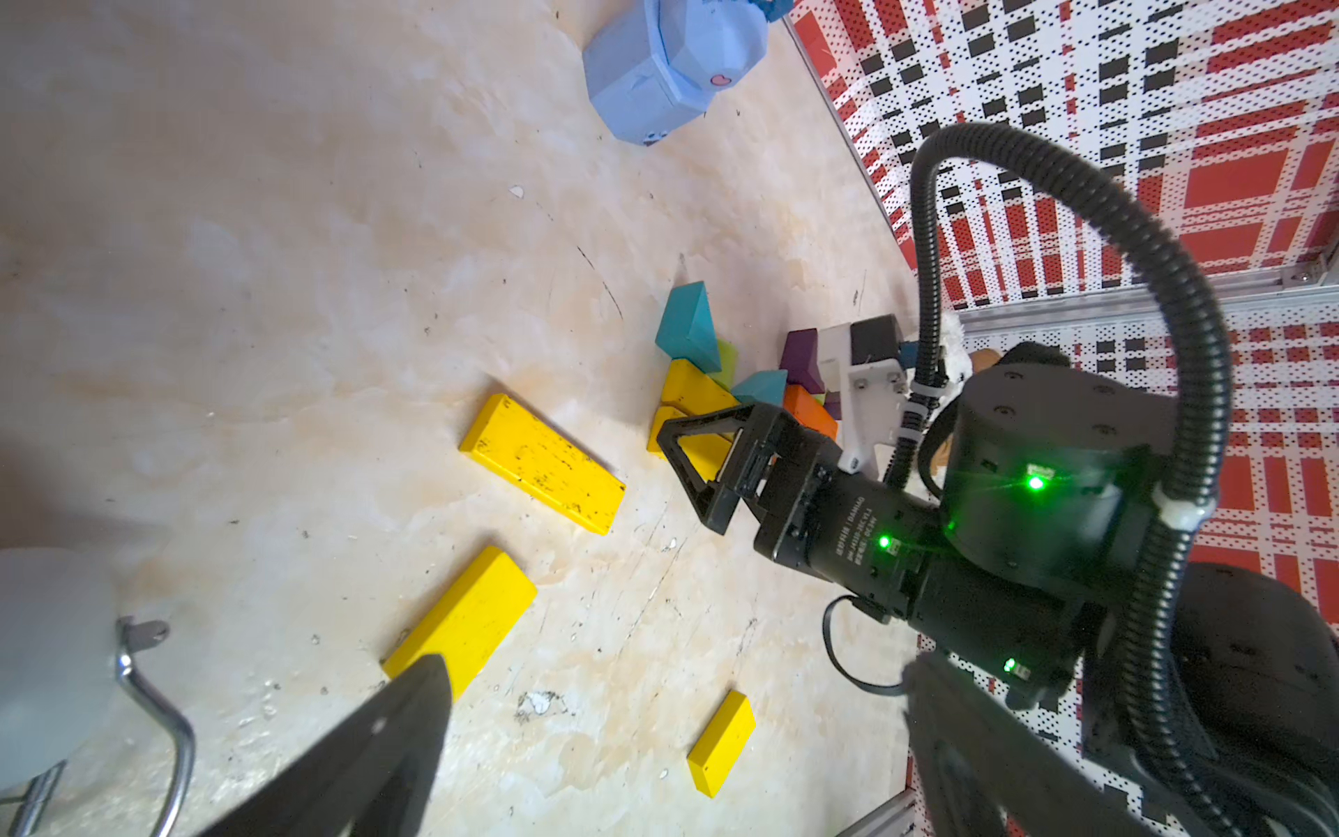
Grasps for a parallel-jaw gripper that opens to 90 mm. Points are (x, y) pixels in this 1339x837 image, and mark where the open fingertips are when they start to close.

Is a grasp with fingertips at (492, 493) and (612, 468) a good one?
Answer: No

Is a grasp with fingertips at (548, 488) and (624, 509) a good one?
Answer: No

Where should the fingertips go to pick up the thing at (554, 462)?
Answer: [[522, 519], [568, 425]]

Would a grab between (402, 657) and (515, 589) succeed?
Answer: No

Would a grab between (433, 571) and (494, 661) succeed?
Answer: Yes

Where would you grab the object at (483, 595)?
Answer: [[423, 583], [500, 652]]

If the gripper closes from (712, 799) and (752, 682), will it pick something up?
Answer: No

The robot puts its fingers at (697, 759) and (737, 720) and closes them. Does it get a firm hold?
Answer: No

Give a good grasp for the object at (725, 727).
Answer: [[693, 801], [737, 679]]

